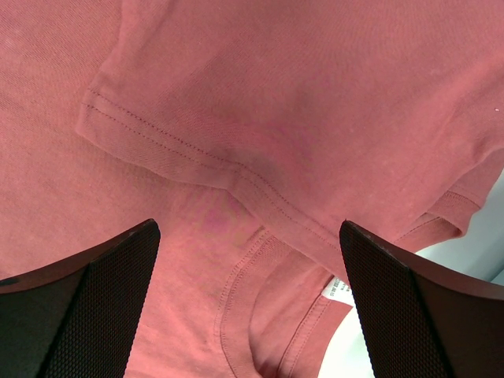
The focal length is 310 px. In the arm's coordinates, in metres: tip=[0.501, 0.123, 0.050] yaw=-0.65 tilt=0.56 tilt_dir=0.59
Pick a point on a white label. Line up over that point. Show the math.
White label: at (336, 290)
Where the gripper would land: (238, 205)
Offset right in the picture: about 0.068 m
Offset up in the picture: about -0.069 m
Picture right, in the arm's axes = (cos(yaw), sin(yaw)) = (cos(-0.65), sin(-0.65)) = (0.796, -0.605)
Picture up, in the arm's axes = (-sin(yaw), cos(yaw)) = (0.605, 0.796)
Move = offset right * picture right + offset up * picture up = 0.068 * (0.796, -0.605) + (-0.069) * (0.605, 0.796) = (0.012, -0.096) m
New position = tip + move = (0.501, 0.123) + (0.012, -0.096) = (0.513, 0.027) m
Length of the move = sqrt(0.012^2 + (-0.096)^2) = 0.097 m
Lined up before moving (within 0.02 m)? 0.097 >= 0.02, so no
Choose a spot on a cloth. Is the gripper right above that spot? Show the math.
Cloth: at (254, 125)
Where the gripper would land: (238, 205)
Offset right in the picture: about 0.008 m
Offset up in the picture: about 0.044 m
Picture right, in the arm's axes = (cos(yaw), sin(yaw)) = (cos(-0.65), sin(-0.65)) = (0.796, -0.605)
Picture up, in the arm's axes = (-sin(yaw), cos(yaw)) = (0.605, 0.796)
Move = offset right * picture right + offset up * picture up = 0.008 * (0.796, -0.605) + 0.044 * (0.605, 0.796) = (0.033, 0.030) m
New position = tip + move = (0.501, 0.123) + (0.033, 0.030) = (0.534, 0.153) m
Length of the move = sqrt(0.033^2 + 0.030^2) = 0.045 m
Lined up (within 0.02 m)? 0.045 >= 0.02, so no
